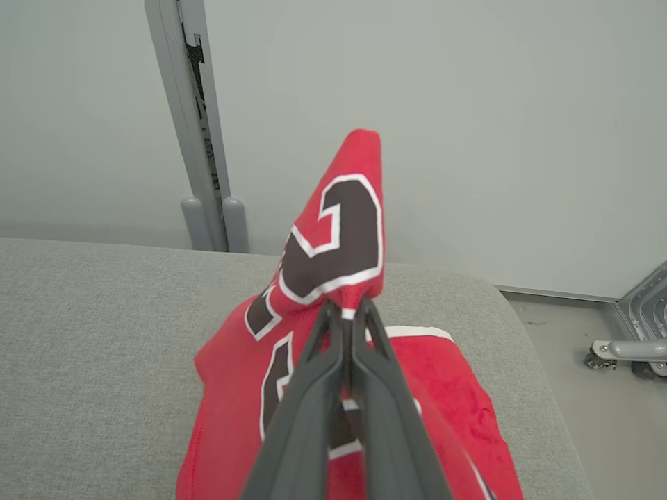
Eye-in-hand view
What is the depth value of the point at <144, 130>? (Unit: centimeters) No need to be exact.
Maybe 53cm.
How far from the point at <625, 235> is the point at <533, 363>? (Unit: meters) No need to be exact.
About 0.52m.
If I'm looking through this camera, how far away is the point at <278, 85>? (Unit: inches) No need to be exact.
Around 19in.
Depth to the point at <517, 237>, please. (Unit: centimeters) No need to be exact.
Approximately 69cm.
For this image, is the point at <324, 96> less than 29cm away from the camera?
no
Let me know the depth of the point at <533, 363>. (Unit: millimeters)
It's 364mm away.
